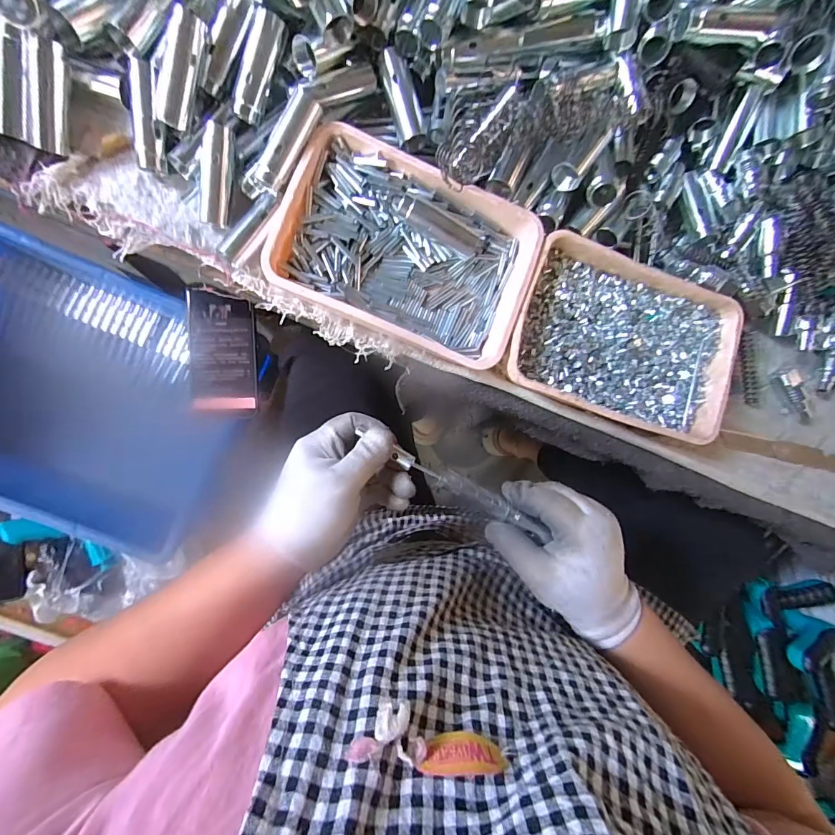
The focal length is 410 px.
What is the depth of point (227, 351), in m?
0.487
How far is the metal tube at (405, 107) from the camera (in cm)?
33.7
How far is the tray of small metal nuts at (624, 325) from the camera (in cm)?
36.5
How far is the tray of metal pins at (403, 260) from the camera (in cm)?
34.1
